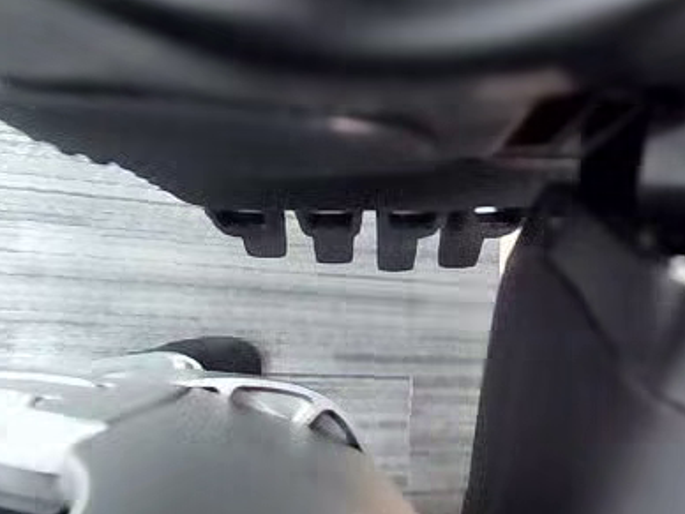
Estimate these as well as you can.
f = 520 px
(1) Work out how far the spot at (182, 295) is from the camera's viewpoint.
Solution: 57.3 cm
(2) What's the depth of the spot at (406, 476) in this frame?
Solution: 59.8 cm
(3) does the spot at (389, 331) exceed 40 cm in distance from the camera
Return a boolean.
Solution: true
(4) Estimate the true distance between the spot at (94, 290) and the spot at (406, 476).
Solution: 40.3 cm
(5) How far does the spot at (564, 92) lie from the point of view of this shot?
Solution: 4.8 cm
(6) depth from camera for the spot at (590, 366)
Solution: 4.8 cm
